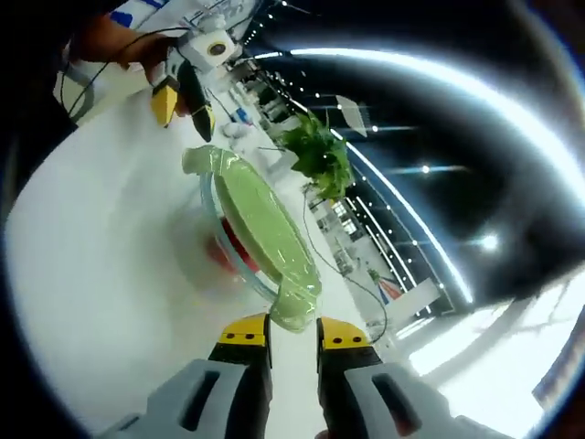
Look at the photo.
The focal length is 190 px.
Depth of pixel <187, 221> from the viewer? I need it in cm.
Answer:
17.7 centimetres.
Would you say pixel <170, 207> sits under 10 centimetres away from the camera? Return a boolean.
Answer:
False
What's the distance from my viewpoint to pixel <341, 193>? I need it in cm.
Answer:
72.4 centimetres.
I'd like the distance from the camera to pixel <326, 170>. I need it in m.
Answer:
0.656 metres.
